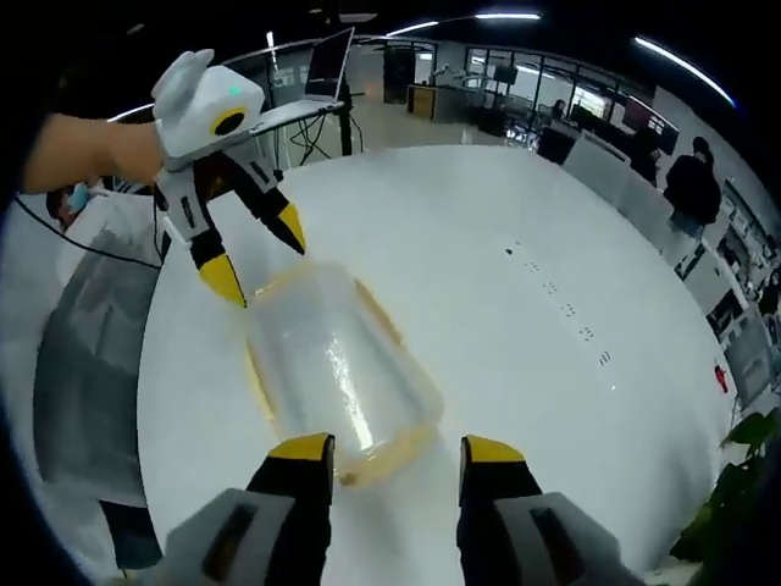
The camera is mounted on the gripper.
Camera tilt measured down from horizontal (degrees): 50°
